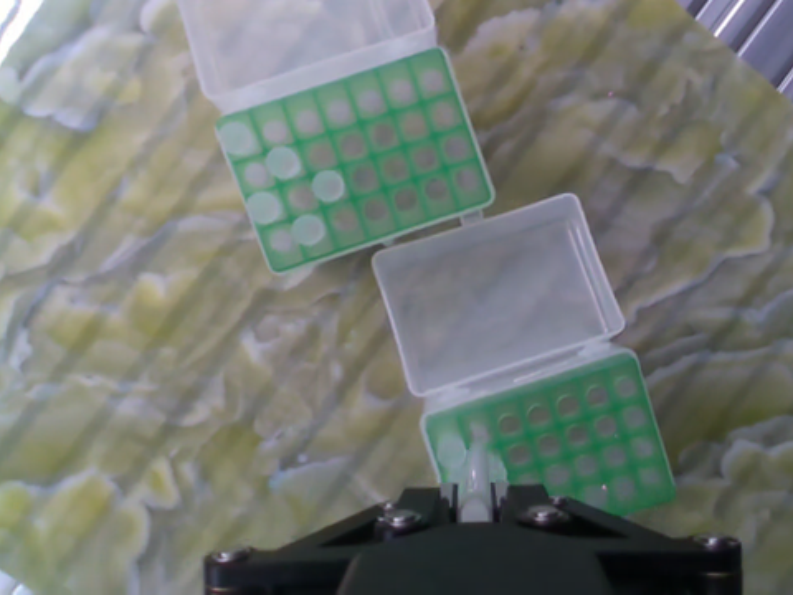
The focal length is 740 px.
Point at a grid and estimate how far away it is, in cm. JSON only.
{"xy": [356, 157], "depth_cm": 38.2}
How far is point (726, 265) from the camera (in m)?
0.545
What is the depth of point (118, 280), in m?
0.508
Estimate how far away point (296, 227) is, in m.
0.376
